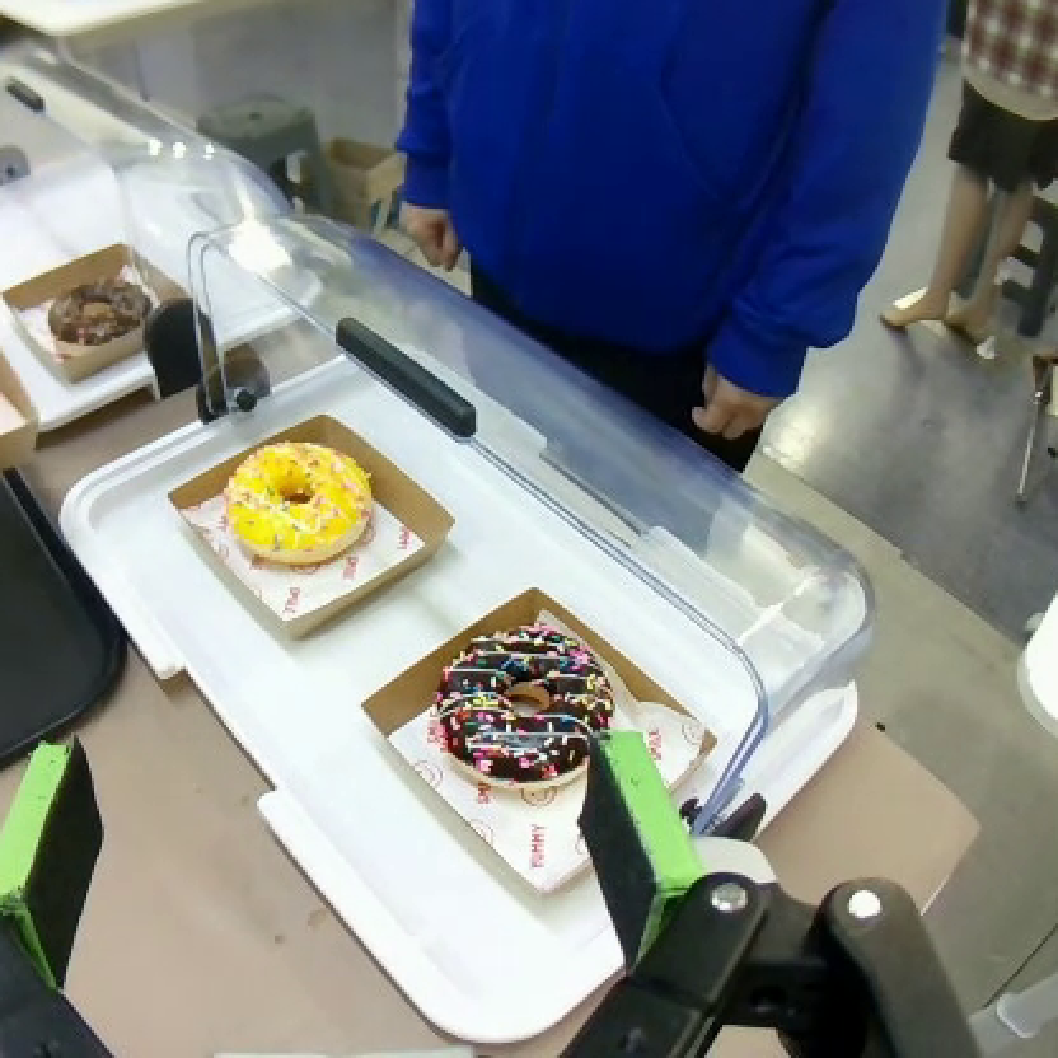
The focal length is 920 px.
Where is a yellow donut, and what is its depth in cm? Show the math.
Position in the image: (298, 497)
Edge pixels: (227, 503), (372, 503)
Span in pixels = 372 − 227 = 145 px
Physical span ≈ 9.2 cm
Distance = focal length × physical span / span in pixels = 920 × 9.2 / 145 = 58.4 cm
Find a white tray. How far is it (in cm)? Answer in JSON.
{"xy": [410, 881], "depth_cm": 42.9}
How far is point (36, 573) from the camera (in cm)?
58.4
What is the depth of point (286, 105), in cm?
236.7
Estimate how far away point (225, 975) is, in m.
0.394
